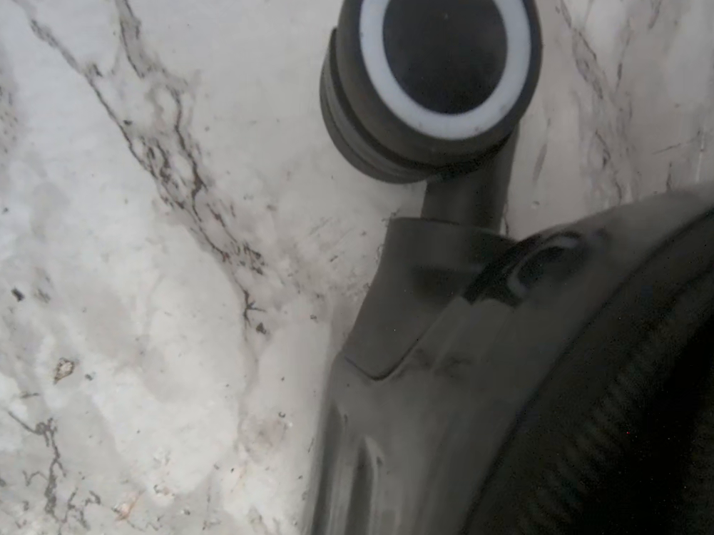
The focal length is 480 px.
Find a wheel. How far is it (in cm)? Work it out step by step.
Position in the image: (433, 51)
Opposite edges: (337, 23), (534, 91)
Size in pixels = sqrt((534 - 337)^2 + (91 - 23)^2) = 208 px
Physical size ≈ 5.0 cm
Distance = focal length * physical size / size in pixels = 480 * 5.0 / 208 = 11.5 cm
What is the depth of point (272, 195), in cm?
15.4
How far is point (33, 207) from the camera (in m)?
0.13
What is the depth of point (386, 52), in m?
0.11
